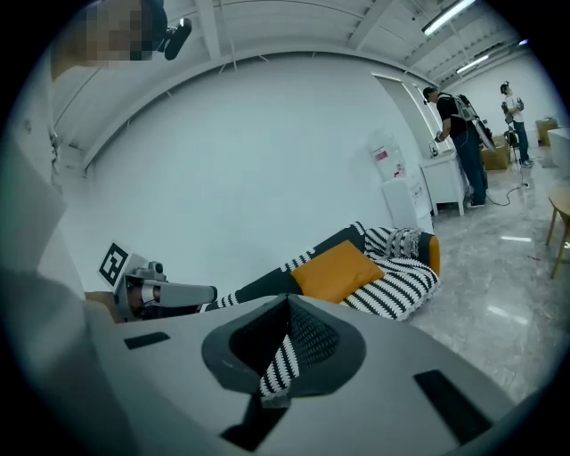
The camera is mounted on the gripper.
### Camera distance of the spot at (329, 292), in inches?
29.6

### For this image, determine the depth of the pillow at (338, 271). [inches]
33.0

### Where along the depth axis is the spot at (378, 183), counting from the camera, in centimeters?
120.6

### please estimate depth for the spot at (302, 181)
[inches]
42.7

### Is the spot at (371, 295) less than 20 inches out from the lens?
nope

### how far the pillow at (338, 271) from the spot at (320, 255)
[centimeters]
21.3

